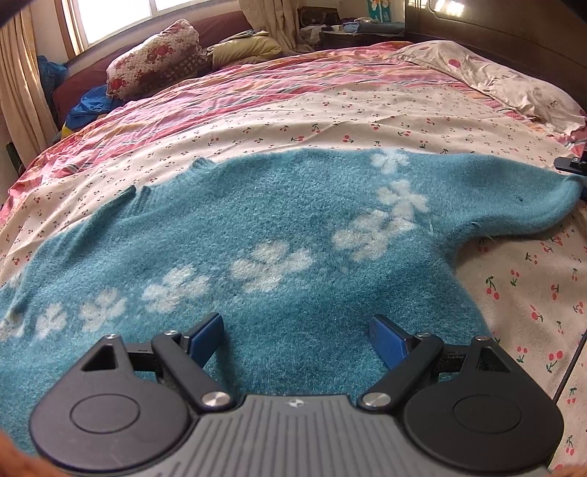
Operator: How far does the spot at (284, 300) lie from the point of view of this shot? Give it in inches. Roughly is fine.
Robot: around 6 in
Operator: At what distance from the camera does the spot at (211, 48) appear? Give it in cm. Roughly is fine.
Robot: around 121 cm
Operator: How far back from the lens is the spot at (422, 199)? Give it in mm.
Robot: around 191 mm
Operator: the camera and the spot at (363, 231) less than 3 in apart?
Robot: nope
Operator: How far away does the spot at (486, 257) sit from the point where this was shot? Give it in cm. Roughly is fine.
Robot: around 17 cm
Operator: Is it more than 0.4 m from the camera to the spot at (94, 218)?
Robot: nope
